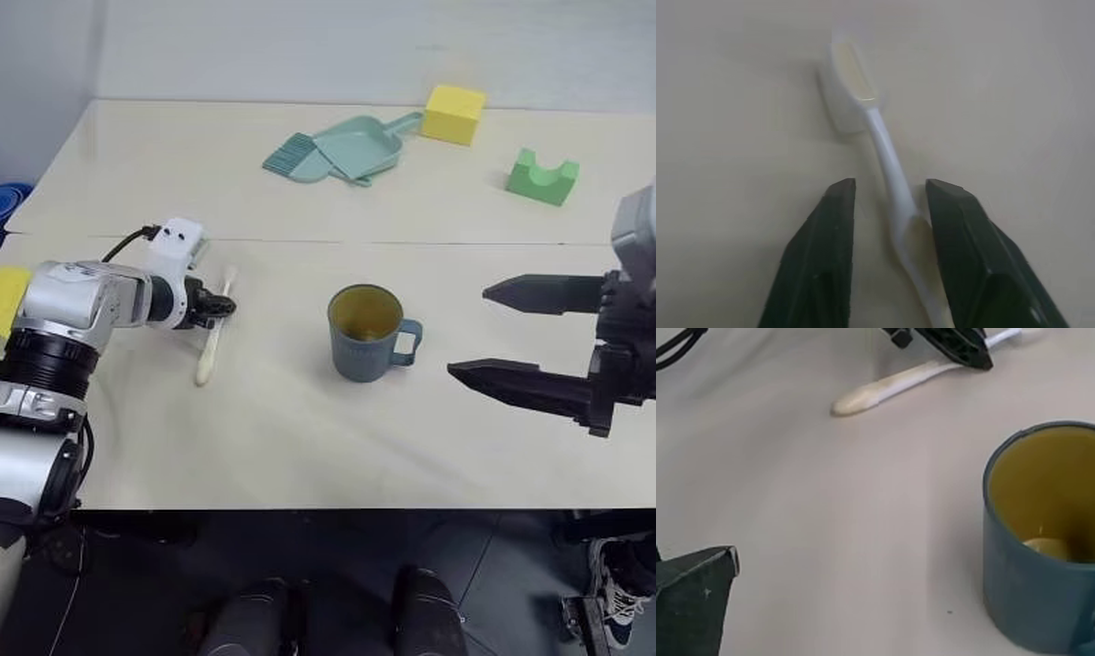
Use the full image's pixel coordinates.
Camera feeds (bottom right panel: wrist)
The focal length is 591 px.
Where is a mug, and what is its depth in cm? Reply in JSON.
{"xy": [1067, 532], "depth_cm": 30.8}
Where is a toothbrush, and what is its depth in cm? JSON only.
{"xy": [898, 385], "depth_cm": 42.1}
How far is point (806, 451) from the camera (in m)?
0.408
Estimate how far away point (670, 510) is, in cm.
38.7
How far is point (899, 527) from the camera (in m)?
0.362
